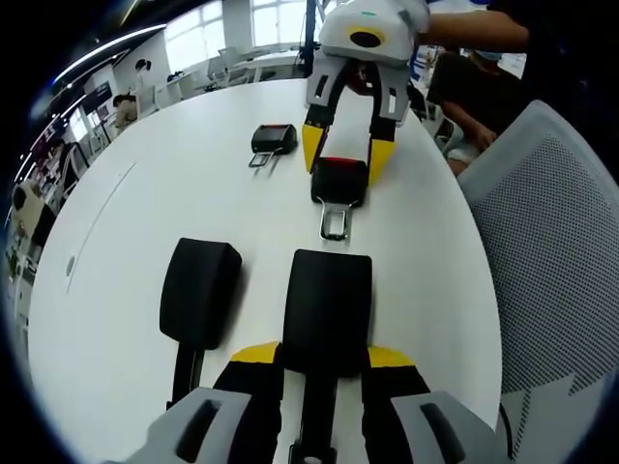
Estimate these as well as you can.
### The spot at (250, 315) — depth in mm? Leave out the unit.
140

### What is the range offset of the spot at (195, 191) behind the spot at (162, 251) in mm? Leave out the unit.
41

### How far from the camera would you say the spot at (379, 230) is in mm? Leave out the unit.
180

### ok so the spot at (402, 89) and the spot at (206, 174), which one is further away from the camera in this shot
spot at (206, 174)

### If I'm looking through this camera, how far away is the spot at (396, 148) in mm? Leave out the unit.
252

